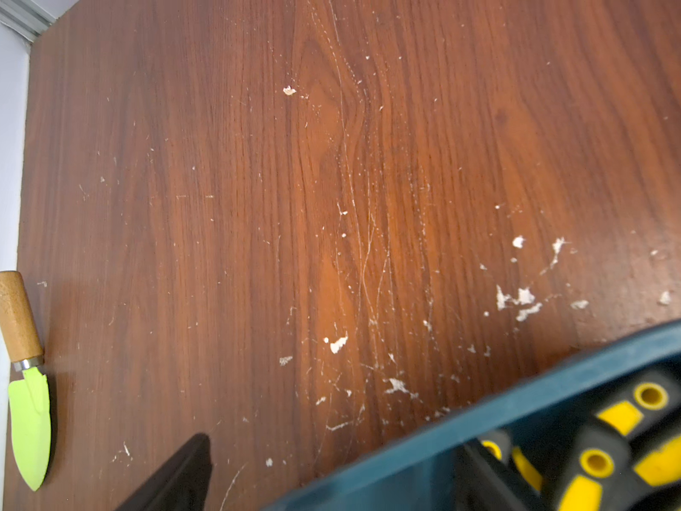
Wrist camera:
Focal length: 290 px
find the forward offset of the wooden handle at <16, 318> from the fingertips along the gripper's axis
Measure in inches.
6.0in
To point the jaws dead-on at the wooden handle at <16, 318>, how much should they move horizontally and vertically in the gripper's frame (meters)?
Left by 0.282m, down by 0.060m
